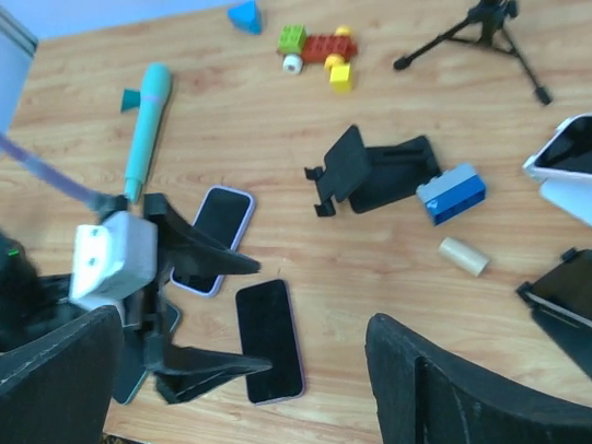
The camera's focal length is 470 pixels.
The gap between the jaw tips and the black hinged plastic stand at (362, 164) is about 16 in.
